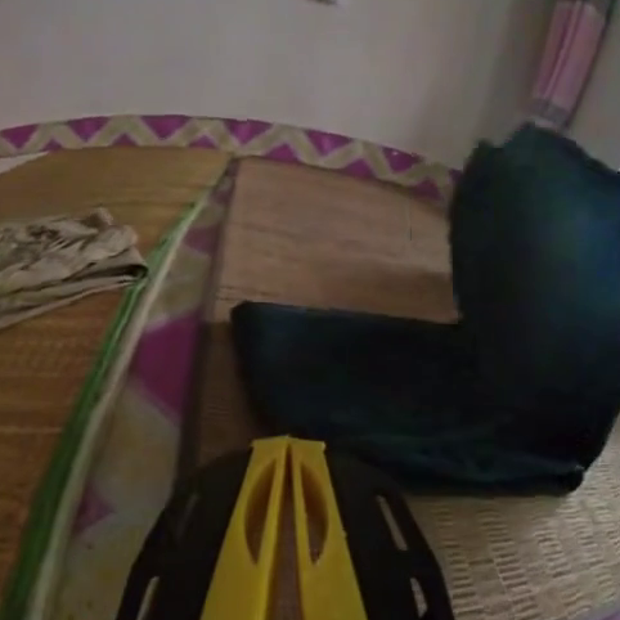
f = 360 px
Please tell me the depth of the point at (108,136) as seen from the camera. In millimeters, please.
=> 1666
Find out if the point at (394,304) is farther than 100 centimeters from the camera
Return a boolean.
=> false
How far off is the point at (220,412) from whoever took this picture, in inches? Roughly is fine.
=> 13
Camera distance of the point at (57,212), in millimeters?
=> 744
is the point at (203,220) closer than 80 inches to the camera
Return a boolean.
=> true
